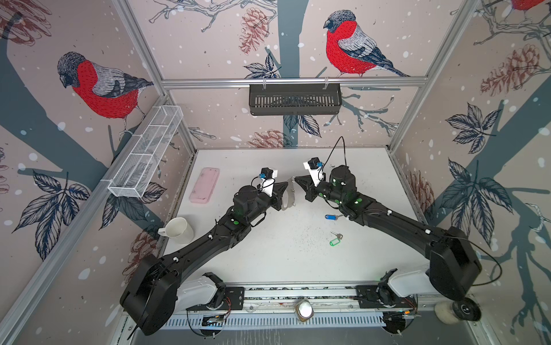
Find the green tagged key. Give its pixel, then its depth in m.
(335, 241), 0.883 m
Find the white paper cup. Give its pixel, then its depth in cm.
(177, 226), 82.8 cm
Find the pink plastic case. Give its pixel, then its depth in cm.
(202, 192), 103.0 cm
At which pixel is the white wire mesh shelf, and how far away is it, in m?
(155, 134), 0.879 m
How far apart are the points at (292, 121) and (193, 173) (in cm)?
61.8
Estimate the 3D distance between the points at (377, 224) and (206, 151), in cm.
103.5
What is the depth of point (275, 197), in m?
0.675
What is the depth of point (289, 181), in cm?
78.5
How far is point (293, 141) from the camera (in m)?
1.270
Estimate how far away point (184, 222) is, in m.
0.834
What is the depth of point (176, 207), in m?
1.060
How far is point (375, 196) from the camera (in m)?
1.033
